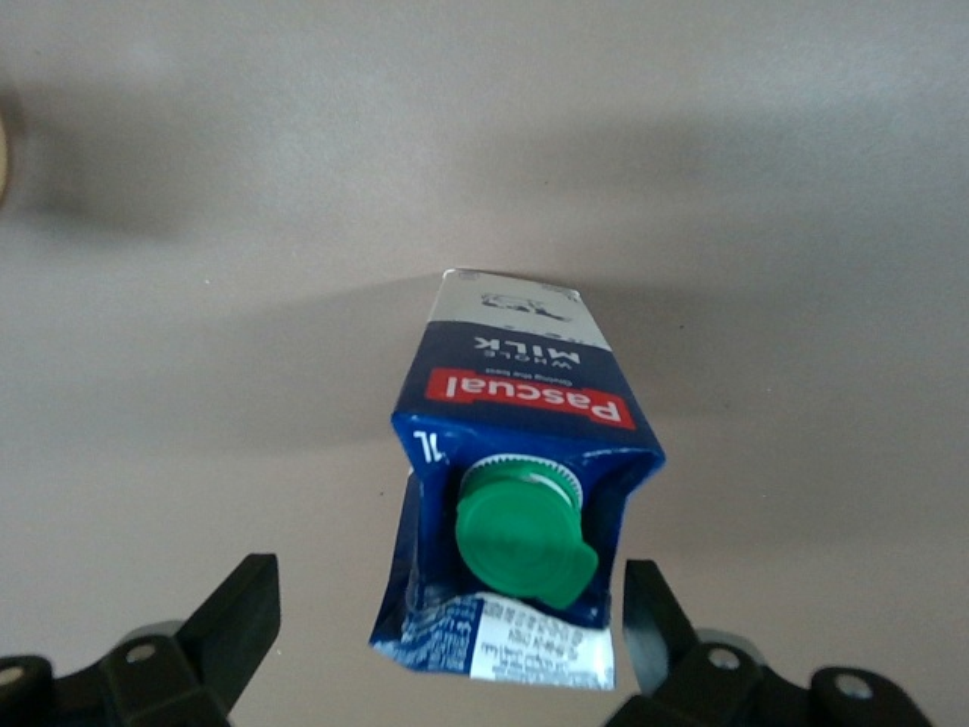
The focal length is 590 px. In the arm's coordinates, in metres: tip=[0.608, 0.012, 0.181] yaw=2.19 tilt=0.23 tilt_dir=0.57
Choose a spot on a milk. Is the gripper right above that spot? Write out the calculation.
Milk: pixel (509, 499)
Going straight down, the gripper lands at: (452, 591)
Error right in the picture ≈ 0.016 m
Error up in the picture ≈ 0.039 m
Picture right, in the arm's axes = (cos(yaw), sin(yaw)) = (cos(2.19), sin(2.19)) = (-0.580, 0.814)
Picture up, in the arm's axes = (-sin(yaw), cos(yaw)) = (-0.814, -0.580)
Move = error right × picture right + error up × picture up = 0.016 × (-0.580, 0.814) + 0.039 × (-0.814, -0.580) = (-0.041, -0.010) m
New position = tip + move = (0.608, 0.012) + (-0.041, -0.010) = (0.567, 0.002) m
Distance to move = √((-0.041)² + (-0.010)²) = 0.042 m
Lined up (within 0.02 m)? 0.042 ≥ 0.02, so no
